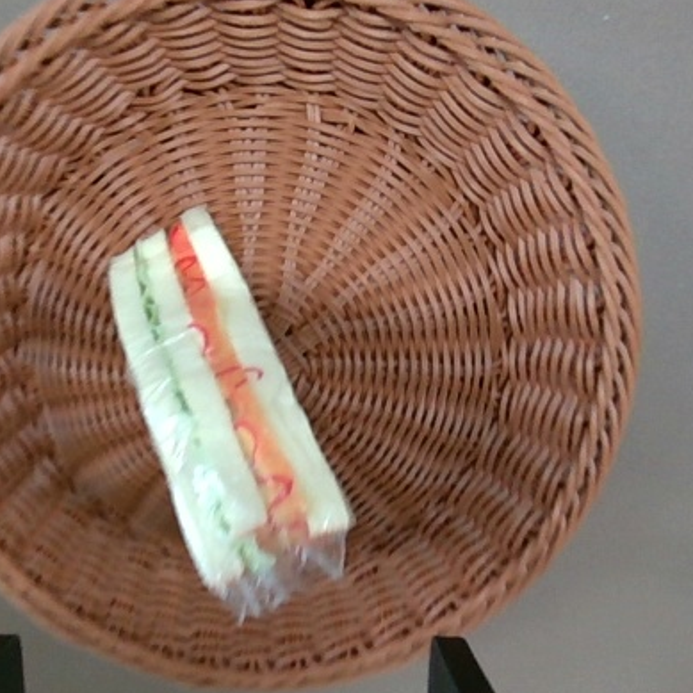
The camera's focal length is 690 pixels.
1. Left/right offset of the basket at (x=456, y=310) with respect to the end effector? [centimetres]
8.8 right
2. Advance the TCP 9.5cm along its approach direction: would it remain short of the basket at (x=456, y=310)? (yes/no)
yes
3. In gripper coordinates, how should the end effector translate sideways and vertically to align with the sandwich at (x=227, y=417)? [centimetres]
0.6 left / 4.4 up
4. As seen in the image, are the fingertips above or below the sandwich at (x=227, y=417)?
below
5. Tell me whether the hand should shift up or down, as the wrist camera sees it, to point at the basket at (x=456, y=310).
up
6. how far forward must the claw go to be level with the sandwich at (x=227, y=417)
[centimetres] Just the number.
6.9
